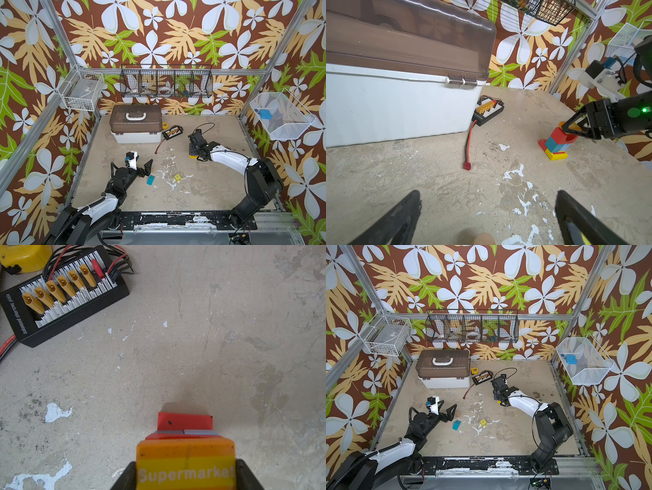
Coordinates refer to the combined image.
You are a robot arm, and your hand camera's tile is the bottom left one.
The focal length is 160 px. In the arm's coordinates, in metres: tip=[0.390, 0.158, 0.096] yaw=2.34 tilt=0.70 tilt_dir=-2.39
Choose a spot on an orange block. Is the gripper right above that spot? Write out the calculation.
Orange block: pixel (185, 451)
Going straight down, the gripper lands at: (181, 471)
Error right in the picture ~ 0.003 m
Error up in the picture ~ 0.011 m
Picture right, in the arm's axes = (cos(yaw), sin(yaw)) = (cos(2.34), sin(2.34)) = (-0.696, 0.718)
Picture up, in the arm's axes = (-sin(yaw), cos(yaw)) = (-0.718, -0.696)
Move = error right * picture right + error up * picture up = 0.003 * (-0.696, 0.718) + 0.011 * (-0.718, -0.696) = (-0.010, -0.006) m
Goal = tip + move = (0.390, 0.158) + (-0.010, -0.006) = (0.380, 0.152) m
Length of the move = sqrt((-0.010)**2 + (-0.006)**2) = 0.012 m
Lined up (within 0.02 m)? 0.012 < 0.02, so yes
